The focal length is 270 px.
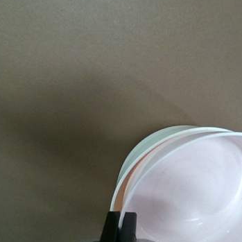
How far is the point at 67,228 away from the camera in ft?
0.714

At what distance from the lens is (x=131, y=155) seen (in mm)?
200

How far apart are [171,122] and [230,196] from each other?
0.070 m

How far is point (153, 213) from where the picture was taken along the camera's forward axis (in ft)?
0.641

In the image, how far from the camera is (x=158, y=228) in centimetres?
19.5

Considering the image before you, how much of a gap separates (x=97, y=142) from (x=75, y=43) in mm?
71

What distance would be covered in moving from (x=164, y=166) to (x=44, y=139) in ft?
0.286

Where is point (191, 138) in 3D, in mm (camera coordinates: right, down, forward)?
(41, 10, 155)

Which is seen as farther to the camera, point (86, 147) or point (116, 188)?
point (86, 147)

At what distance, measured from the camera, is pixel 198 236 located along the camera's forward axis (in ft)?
0.636

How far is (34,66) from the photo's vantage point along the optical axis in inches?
7.10

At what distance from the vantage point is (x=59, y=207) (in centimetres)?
21.2

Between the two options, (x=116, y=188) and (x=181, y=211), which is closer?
(x=116, y=188)

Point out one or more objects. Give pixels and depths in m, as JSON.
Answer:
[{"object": "white bowl", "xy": [156, 143], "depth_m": 0.173}]

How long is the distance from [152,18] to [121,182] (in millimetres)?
111

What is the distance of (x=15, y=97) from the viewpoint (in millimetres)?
184

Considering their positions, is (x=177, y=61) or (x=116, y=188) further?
(x=177, y=61)

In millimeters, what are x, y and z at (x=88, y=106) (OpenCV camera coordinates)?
(-23, -10, 193)
